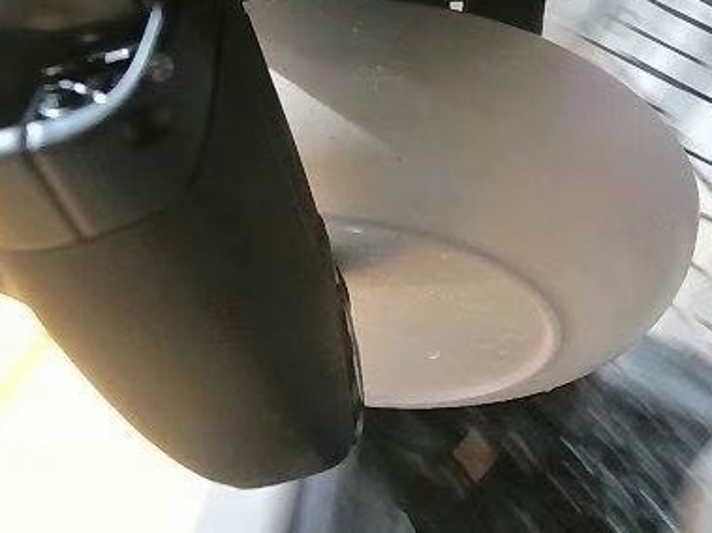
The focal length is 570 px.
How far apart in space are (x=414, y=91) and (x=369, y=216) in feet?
0.081

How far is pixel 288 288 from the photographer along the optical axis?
7.3cm

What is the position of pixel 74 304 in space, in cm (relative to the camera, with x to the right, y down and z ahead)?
(-3.2, 0.4, 6.6)

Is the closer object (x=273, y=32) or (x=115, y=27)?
(x=115, y=27)

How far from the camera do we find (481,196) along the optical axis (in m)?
0.109

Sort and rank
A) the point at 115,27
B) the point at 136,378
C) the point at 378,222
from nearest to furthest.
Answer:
1. the point at 115,27
2. the point at 136,378
3. the point at 378,222

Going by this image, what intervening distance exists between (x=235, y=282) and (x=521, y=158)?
0.066 metres

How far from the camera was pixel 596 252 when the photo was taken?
12.3 cm

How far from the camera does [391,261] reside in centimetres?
11.9

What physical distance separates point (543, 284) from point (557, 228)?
0.046 feet

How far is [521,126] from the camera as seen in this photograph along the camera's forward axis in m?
0.105

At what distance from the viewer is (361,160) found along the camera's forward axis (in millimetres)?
104

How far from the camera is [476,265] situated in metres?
0.118

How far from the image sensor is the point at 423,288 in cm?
12.7

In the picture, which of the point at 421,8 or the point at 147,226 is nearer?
the point at 147,226

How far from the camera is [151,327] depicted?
2.68 inches

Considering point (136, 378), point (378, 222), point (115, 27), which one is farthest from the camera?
point (378, 222)

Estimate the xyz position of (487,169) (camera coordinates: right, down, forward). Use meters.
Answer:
(0.025, -0.019, 0.107)

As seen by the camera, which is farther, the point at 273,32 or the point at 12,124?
the point at 273,32

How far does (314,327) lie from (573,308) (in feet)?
0.247

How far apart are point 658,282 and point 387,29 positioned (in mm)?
90

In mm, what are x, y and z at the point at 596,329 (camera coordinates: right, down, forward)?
(57, 15, 138)

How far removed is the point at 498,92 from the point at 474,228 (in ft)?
0.085
